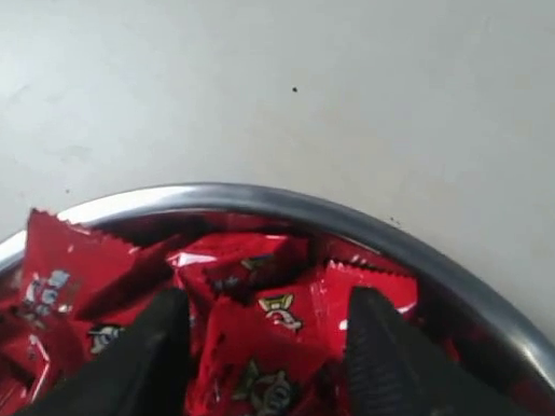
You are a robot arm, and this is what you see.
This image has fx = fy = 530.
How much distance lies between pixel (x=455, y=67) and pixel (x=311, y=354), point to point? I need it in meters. 0.108 meters
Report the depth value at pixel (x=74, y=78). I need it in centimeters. 20.4 centimeters
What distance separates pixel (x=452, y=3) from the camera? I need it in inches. 7.2 inches
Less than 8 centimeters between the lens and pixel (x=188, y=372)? no
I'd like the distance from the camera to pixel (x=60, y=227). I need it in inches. 5.7 inches
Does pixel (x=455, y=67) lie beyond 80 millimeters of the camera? yes
